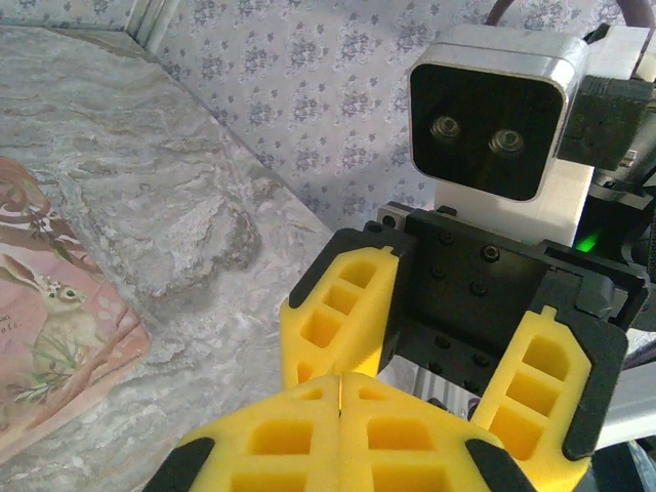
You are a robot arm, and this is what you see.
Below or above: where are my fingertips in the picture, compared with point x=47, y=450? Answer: above
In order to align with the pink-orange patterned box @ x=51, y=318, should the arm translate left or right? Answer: left
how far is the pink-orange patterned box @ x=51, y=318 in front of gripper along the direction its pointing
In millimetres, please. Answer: about 127 millimetres
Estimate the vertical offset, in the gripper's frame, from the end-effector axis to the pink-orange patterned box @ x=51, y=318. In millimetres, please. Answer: 71 millimetres down
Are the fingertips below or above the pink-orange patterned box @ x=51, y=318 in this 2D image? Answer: below
